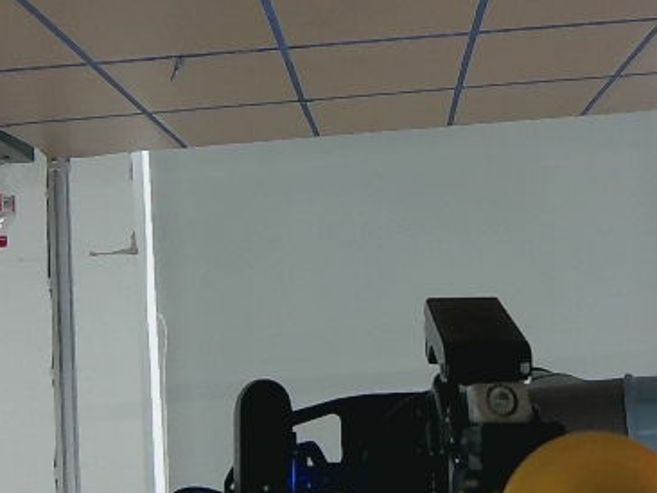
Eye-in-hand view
(1) Where in the image can you see a bright white wall?
Solution: (386, 207)
(2) Judging from the image, how far is the point at (347, 51) from the point at (473, 268)? Use inches.
Solution: 64.2
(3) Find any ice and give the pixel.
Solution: ice not found
(4) Can you tell how far the point at (85, 0) is from the camera? Use inches.
Solution: 34.0
